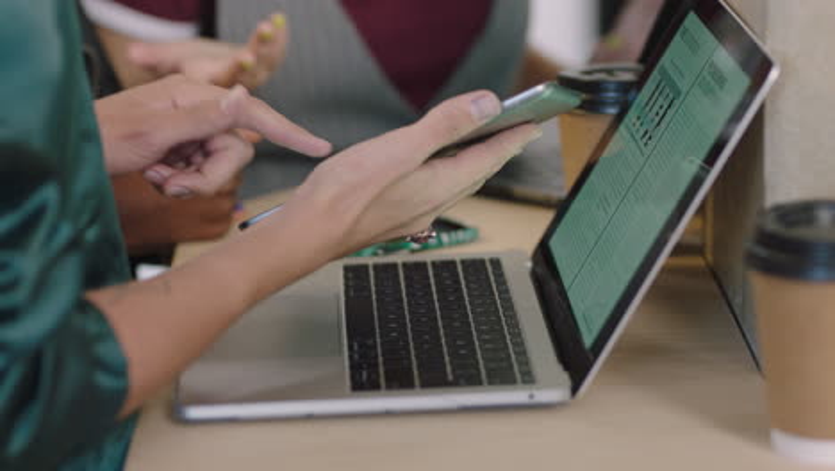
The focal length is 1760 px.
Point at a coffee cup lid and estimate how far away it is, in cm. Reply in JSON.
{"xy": [603, 86], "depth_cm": 141.6}
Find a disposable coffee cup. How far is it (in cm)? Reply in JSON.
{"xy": [593, 111], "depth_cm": 142.8}
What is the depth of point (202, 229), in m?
1.585
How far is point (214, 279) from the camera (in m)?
1.116
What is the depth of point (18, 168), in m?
1.036
